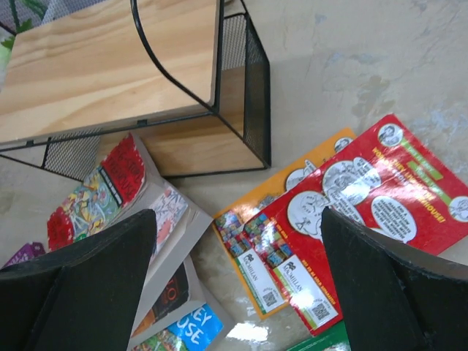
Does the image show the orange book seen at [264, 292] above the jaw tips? No.
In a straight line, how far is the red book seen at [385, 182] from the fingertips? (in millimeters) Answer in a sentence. From the fingertips, the distance to the red book seen at [385, 182] comes to 193 millimeters.
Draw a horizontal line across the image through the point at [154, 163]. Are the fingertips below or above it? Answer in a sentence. In the image, the fingertips are below the point at [154, 163].
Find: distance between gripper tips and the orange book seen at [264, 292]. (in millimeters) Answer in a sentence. The gap from the gripper tips to the orange book seen at [264, 292] is around 195 millimeters.
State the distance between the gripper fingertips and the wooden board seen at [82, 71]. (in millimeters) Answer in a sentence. The straight-line distance between the gripper tips and the wooden board seen at [82, 71] is 250 millimeters.
